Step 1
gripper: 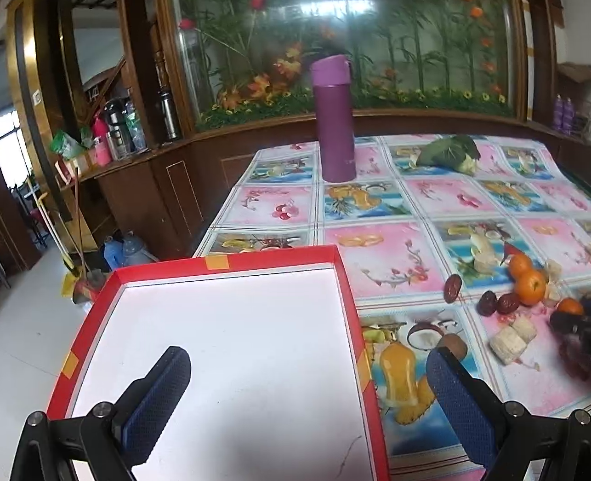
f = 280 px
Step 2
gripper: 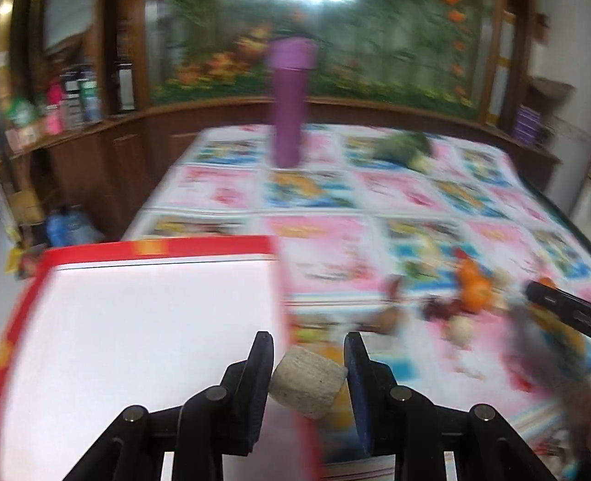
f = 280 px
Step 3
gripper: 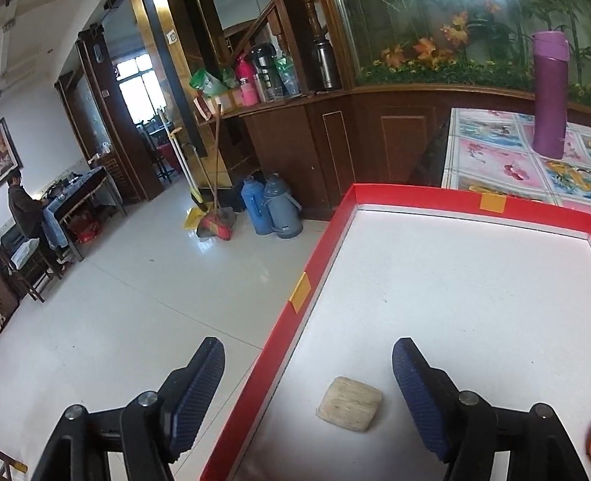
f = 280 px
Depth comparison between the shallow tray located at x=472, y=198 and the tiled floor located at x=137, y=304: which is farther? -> the tiled floor
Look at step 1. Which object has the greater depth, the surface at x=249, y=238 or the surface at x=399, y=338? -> the surface at x=249, y=238
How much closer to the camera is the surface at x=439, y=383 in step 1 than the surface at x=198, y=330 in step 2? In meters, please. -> 0.12m
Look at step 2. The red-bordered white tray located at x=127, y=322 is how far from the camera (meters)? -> around 0.20m
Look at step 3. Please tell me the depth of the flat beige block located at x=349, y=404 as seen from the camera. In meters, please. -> around 0.11m
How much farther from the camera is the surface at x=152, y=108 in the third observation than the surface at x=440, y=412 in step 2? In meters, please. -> 3.56m
